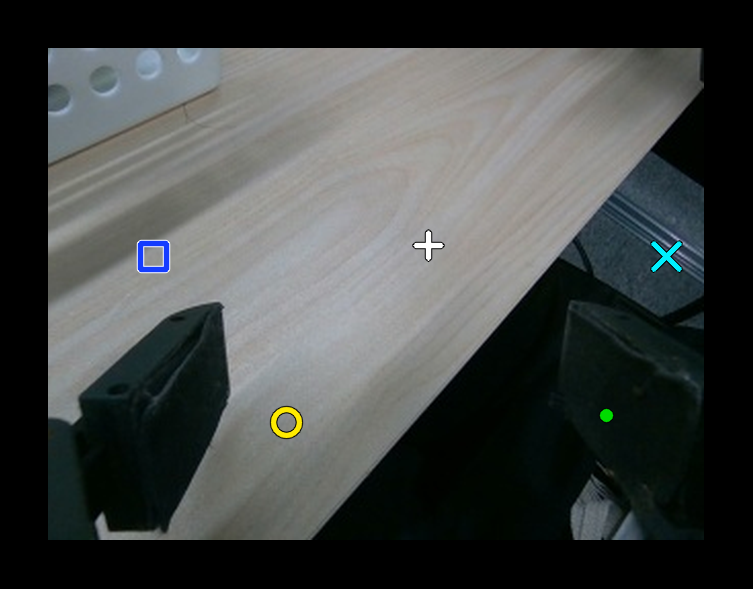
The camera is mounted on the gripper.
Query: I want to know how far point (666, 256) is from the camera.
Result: 105 cm
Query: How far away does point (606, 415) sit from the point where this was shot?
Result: 8 cm
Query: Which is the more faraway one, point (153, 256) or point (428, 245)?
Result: point (428, 245)
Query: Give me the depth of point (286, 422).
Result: 12 cm
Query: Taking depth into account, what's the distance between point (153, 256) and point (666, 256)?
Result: 118 cm
